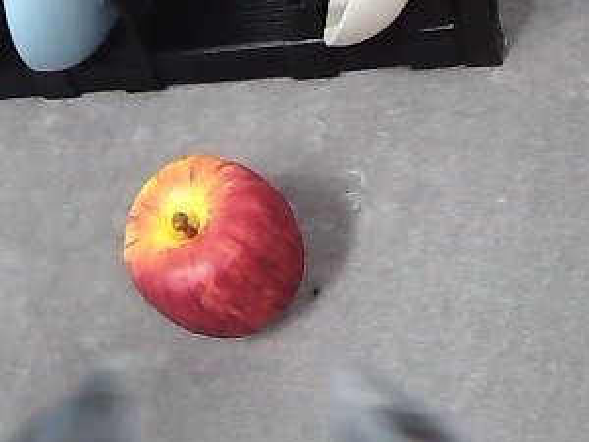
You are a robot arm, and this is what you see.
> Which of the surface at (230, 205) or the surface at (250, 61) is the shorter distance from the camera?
surface at (230, 205)
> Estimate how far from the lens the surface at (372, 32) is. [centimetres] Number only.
37.5
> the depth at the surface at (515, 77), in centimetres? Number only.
40.6
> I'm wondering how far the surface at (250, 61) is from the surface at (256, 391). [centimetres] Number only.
17.1
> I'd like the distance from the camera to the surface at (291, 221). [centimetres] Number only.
35.8
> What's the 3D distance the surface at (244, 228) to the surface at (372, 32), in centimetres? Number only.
10.6
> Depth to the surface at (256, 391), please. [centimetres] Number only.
36.8
